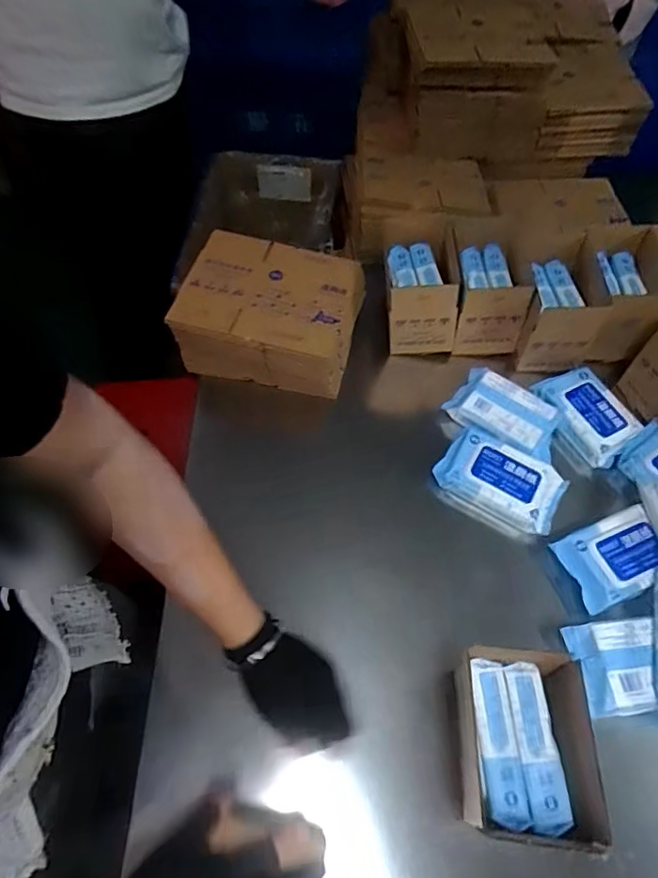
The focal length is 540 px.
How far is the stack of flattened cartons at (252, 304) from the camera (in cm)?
86.4
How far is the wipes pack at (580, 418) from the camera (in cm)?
84.1
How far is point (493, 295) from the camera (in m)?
0.804
